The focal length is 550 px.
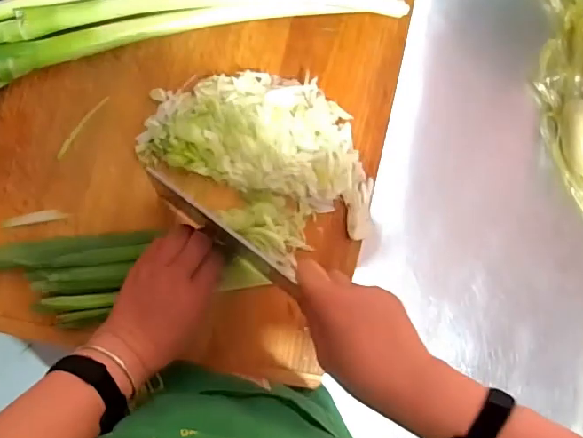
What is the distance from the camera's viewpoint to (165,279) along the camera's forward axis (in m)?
0.47

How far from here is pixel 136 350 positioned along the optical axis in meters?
0.44

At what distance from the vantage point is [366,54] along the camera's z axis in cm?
60.2

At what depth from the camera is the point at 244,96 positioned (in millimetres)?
550

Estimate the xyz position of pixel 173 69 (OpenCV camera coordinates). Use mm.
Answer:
(-118, -158, 544)

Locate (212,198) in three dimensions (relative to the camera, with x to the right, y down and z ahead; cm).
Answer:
(-7.9, -2.2, 55.7)

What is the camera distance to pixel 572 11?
2.255 feet

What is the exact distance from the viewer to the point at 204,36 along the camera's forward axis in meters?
0.55

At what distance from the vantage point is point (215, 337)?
56.1 cm

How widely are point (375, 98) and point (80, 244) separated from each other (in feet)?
1.15

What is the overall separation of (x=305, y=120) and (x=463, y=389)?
31.4cm

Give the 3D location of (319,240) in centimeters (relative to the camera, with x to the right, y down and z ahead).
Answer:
(3.0, 2.3, 59.4)

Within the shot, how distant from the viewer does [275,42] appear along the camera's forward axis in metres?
0.57

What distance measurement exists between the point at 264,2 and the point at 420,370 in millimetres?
391

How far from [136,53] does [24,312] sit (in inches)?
11.35

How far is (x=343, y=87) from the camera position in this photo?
0.59 meters
